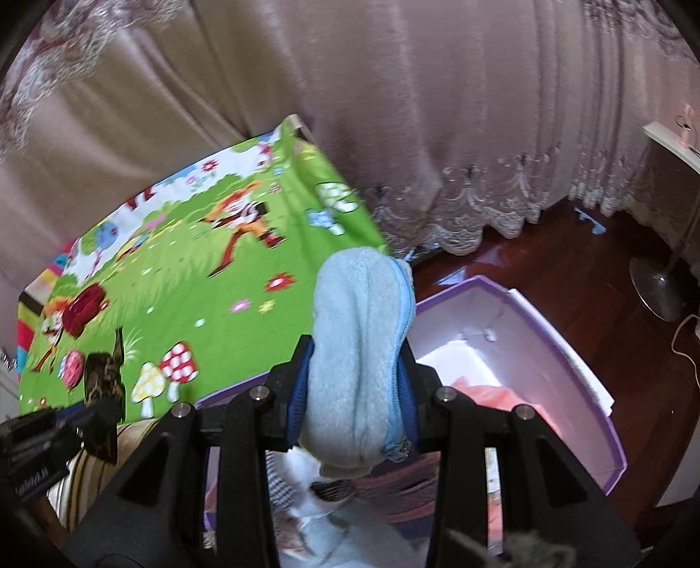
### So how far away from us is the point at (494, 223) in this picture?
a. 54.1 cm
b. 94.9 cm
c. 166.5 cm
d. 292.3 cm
b.

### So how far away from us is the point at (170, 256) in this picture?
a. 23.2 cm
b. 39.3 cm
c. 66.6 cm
b.

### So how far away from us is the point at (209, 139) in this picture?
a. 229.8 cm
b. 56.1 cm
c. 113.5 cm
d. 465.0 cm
b.

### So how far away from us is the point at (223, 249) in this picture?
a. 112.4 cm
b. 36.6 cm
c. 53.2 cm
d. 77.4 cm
b.

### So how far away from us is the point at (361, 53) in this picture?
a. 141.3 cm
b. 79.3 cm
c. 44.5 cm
c.

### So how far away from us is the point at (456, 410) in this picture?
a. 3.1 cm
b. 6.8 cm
b.

